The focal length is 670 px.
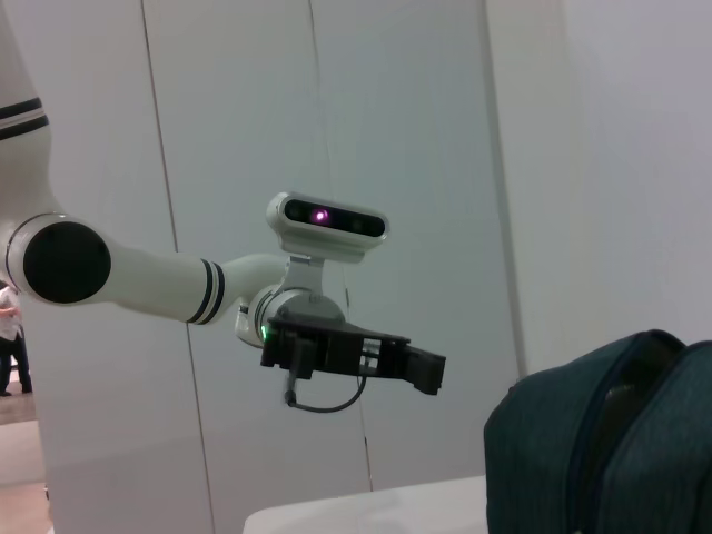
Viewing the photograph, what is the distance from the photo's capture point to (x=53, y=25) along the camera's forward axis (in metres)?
1.492

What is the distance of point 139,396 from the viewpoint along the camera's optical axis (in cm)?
155.9

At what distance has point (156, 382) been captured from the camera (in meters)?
1.558

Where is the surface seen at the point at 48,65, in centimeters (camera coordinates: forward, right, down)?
(149.7, -69.3, -45.2)

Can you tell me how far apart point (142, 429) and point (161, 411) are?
62 mm

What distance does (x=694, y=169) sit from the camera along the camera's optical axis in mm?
812

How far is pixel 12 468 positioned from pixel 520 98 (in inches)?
108.87

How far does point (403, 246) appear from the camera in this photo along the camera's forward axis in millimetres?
1533

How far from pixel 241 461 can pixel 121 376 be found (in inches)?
13.31

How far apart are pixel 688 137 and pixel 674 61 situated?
0.093m

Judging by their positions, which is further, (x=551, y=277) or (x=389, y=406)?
(x=389, y=406)

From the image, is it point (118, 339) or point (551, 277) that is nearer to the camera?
point (551, 277)

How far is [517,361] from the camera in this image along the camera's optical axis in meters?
1.541

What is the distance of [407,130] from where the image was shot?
1.513 metres

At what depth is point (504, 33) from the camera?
1395 millimetres

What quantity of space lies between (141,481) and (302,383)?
1.423ft

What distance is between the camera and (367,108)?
151.1 cm

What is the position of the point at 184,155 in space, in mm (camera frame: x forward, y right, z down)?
(1521, -403, -259)

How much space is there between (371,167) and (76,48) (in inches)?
27.49

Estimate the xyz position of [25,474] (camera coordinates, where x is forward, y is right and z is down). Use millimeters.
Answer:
(3005, -1495, 904)

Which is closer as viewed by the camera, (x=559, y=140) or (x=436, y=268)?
(x=559, y=140)
